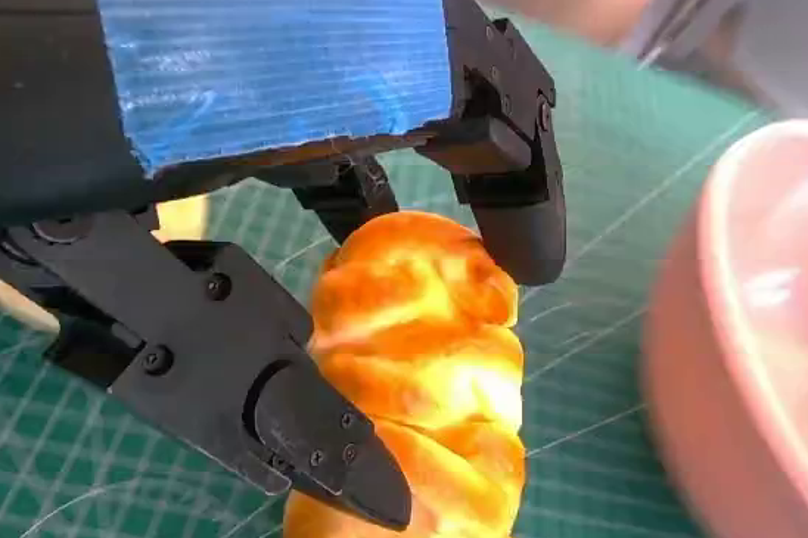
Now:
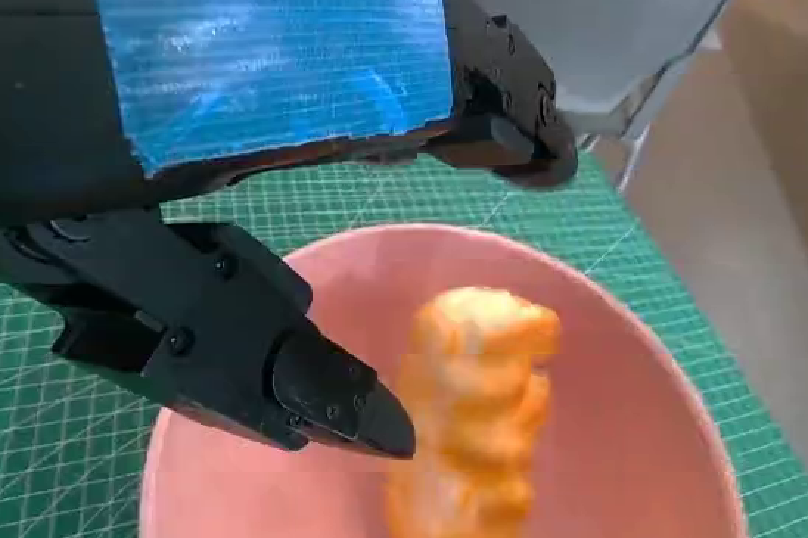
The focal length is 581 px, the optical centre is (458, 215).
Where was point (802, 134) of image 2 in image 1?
out of view
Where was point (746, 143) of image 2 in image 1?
out of view
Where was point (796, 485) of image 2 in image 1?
out of view
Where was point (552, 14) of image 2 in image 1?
out of view
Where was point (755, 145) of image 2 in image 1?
out of view
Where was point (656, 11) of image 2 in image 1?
out of view
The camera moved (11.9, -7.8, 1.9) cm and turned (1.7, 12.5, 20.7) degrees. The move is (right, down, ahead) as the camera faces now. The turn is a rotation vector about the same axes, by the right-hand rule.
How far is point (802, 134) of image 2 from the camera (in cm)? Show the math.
Same point in image 1: out of view, so can't triangulate
Estimated depth ≈ 218.9 cm
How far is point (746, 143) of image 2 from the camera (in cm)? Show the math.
Same point in image 1: out of view, so can't triangulate
Estimated depth ≈ 203.3 cm
